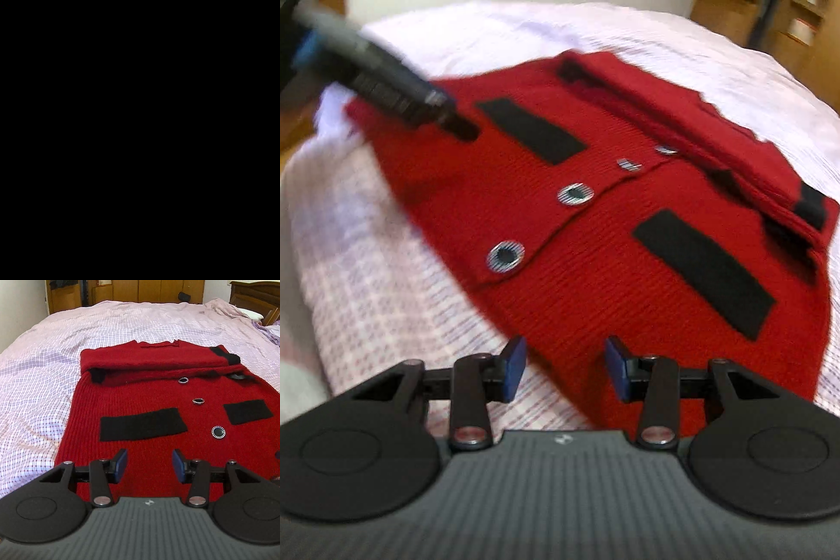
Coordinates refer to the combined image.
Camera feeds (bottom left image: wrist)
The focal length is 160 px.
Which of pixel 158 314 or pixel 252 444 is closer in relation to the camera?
pixel 252 444

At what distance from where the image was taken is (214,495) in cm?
16.0

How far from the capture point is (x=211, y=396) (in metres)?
0.287

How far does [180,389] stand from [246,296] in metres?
1.931

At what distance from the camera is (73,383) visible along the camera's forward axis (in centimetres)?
33.2

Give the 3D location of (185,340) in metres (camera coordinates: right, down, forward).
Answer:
(0.161, -0.286, 0.513)

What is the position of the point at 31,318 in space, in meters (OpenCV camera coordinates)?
(-1.925, -1.734, 1.898)

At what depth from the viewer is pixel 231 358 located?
0.353m

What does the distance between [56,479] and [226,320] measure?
1160mm

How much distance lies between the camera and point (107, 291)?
82.16 inches

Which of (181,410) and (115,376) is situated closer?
(181,410)

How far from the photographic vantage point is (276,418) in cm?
23.3

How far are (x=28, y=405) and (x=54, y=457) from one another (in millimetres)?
188

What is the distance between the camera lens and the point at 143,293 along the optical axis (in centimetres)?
209.1

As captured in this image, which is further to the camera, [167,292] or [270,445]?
[167,292]

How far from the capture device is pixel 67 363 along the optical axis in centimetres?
40.1

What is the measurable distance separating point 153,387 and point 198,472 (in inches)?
9.47

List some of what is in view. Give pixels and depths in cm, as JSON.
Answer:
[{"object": "pink checked sheet", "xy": [32, 377], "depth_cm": 35.8}, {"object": "red knit cardigan", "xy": [150, 392], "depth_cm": 29.7}]
